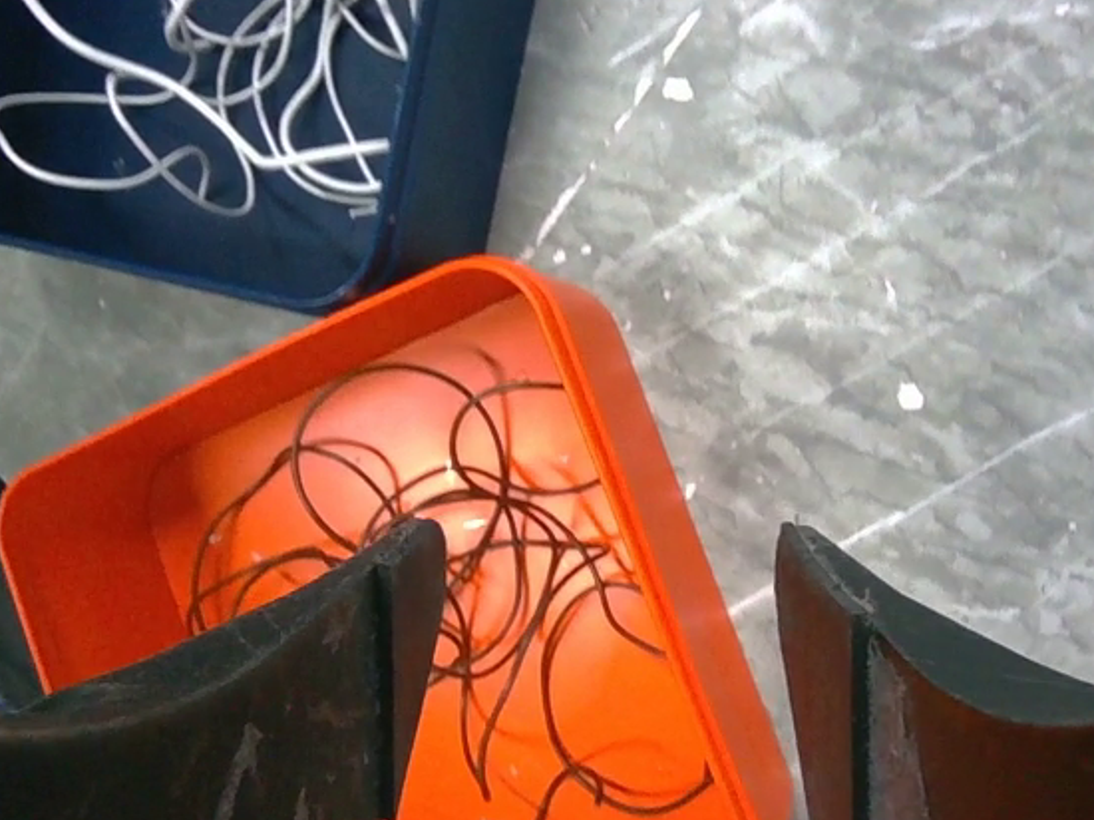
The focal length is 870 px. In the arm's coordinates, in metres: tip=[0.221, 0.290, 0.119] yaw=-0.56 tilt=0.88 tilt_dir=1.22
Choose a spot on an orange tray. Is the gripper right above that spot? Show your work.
Orange tray: pixel (120, 534)
Where the gripper would land: (715, 492)
Offset right in the picture: about -0.197 m
Offset up in the picture: about -0.016 m
Picture right, in the arm's axes = (cos(yaw), sin(yaw)) = (cos(-0.56), sin(-0.56)) = (0.847, -0.531)
Picture up, in the arm's axes = (-sin(yaw), cos(yaw)) = (0.531, 0.847)
Move = offset right * picture right + offset up * picture up = -0.197 * (0.847, -0.531) + (-0.016) * (0.531, 0.847) = (-0.175, 0.091) m
New position = tip + move = (0.221, 0.290) + (-0.175, 0.091) = (0.046, 0.381) m
Length of the move = sqrt((-0.175)^2 + 0.091^2) = 0.197 m
Lined up (within 0.02 m)? 0.197 >= 0.02, so no
